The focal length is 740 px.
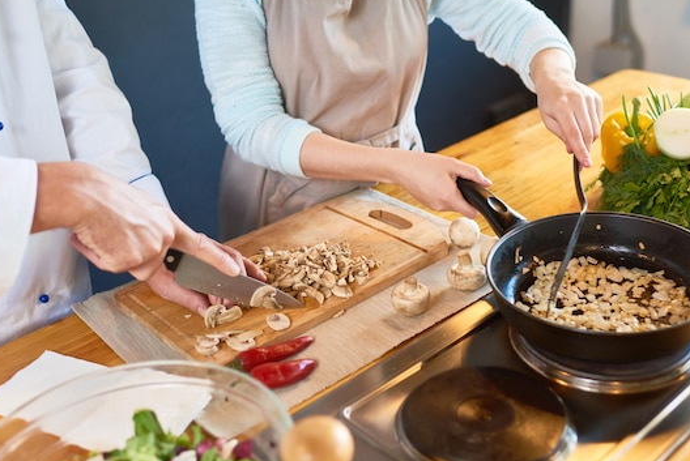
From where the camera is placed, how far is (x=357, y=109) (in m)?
1.53

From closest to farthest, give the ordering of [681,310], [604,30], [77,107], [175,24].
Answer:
1. [681,310]
2. [77,107]
3. [175,24]
4. [604,30]

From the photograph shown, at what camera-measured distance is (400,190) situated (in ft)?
5.12

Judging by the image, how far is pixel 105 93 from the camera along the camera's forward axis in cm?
135

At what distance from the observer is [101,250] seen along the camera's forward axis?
0.93 metres

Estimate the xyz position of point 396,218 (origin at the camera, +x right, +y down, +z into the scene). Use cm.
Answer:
(10, -2, 142)

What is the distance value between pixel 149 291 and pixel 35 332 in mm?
183

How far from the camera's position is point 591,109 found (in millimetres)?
1393

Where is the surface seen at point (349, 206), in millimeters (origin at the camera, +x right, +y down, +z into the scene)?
(9, -46, 1468)

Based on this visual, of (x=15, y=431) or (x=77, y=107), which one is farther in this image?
(x=77, y=107)

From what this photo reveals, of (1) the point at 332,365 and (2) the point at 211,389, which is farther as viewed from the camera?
(1) the point at 332,365

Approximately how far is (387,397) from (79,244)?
49 centimetres

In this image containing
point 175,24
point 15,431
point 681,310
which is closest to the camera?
point 15,431

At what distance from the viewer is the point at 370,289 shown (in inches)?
46.8

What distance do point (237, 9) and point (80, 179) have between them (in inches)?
24.2

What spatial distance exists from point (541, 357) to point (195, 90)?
67.4 inches

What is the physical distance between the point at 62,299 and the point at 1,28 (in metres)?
0.47

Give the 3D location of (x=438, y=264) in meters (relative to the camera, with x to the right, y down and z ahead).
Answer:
(0.16, 0.06, 1.27)

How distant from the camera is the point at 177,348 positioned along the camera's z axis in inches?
42.6

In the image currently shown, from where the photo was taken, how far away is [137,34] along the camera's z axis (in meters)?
2.19

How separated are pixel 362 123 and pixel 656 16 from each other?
2.21 m

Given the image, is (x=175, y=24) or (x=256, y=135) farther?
(x=175, y=24)

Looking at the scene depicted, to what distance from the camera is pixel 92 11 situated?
2073 millimetres
